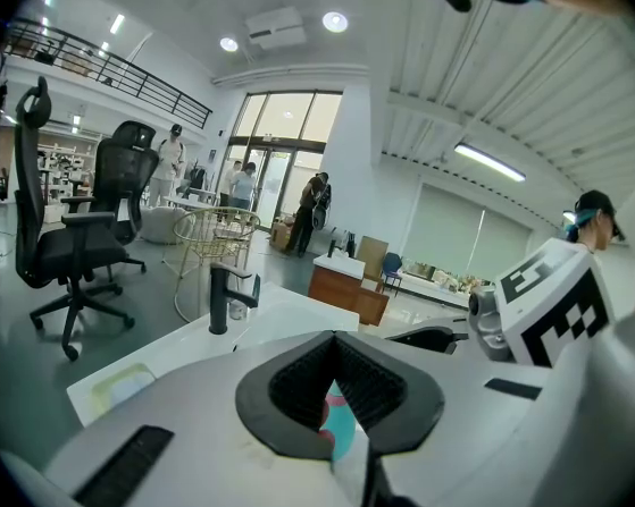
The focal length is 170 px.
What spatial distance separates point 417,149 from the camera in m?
2.563

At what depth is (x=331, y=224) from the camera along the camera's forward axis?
372.7 cm

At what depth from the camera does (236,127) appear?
14.429ft

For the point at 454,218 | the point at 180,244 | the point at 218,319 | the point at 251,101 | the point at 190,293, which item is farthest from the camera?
the point at 251,101

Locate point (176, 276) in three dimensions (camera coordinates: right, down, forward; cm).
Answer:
(-128.2, 20.9, 132.8)

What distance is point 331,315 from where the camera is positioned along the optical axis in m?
0.602

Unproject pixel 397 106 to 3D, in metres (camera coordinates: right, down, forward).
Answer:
(0.893, -1.717, 1.480)

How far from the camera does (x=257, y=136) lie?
423.3 cm

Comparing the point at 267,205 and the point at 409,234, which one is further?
the point at 267,205

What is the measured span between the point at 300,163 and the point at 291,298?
4206mm

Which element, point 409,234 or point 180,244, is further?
point 409,234

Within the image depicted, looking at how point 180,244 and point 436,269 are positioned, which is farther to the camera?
point 436,269

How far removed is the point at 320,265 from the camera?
4.364ft

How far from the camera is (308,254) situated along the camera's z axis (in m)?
3.686

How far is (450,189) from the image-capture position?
3.015m

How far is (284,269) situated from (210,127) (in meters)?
5.510

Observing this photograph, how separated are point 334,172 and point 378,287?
2808mm

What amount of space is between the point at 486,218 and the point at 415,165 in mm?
2177

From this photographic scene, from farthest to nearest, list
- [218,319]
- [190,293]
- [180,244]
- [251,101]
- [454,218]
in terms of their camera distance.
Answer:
[251,101] > [454,218] > [180,244] > [190,293] > [218,319]

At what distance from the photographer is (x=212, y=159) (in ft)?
14.562

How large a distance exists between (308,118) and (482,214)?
4975 millimetres

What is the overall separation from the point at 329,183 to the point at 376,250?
180.1cm

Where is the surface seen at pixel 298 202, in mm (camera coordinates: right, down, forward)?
(-488, -1273, 4156)
